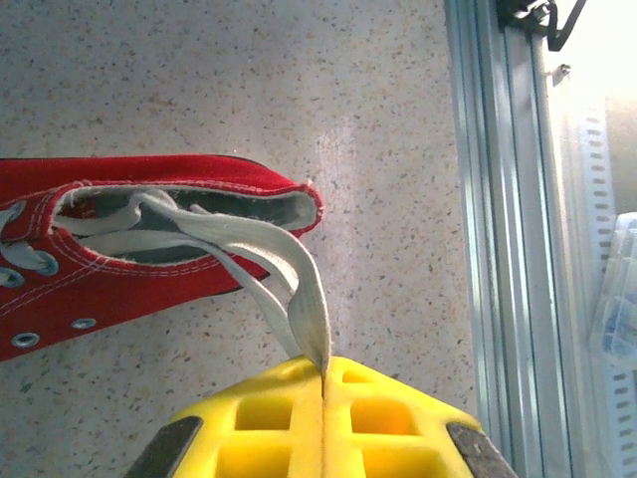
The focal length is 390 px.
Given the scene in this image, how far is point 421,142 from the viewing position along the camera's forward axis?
267mm

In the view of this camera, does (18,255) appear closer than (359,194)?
Yes

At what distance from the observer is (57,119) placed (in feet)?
0.610

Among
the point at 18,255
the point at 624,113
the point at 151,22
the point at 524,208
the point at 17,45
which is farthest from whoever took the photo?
the point at 624,113

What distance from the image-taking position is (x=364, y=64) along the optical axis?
0.839ft

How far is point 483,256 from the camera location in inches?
10.95

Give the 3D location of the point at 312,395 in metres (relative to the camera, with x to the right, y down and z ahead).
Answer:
(-0.001, 0.029, 0.071)

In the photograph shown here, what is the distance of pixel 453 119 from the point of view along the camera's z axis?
279 millimetres

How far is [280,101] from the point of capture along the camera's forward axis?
0.230m

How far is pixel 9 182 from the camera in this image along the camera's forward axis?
14.9 centimetres

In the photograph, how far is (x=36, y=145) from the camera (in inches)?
7.15

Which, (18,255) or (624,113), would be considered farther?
(624,113)

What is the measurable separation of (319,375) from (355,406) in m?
0.012

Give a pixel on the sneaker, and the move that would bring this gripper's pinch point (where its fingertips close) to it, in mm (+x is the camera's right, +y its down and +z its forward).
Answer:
[119, 299], offset (-76, -11, 51)

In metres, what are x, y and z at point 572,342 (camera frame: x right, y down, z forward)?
(0.201, 0.082, 0.303)

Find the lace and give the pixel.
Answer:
[304, 289]

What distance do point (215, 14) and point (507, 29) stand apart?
23.3 cm

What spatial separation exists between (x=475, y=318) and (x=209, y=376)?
0.181 m

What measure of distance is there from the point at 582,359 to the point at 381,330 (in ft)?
0.611
